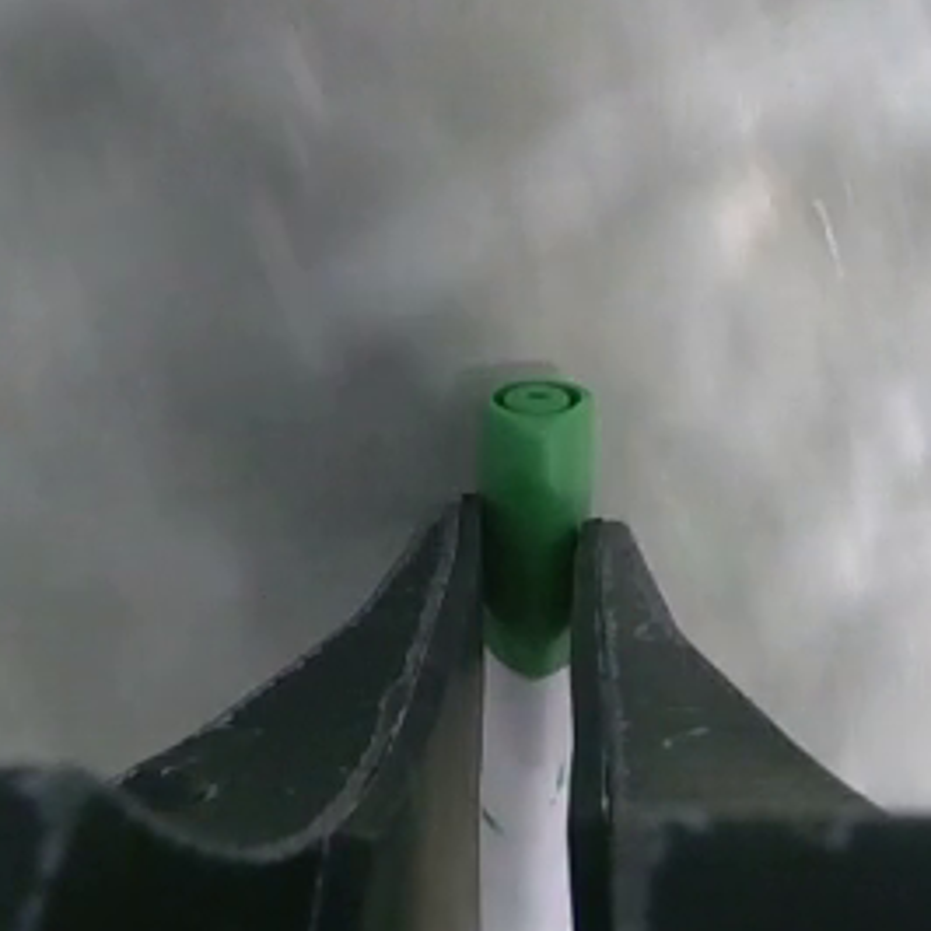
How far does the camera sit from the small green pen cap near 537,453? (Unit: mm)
136
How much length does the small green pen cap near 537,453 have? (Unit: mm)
32
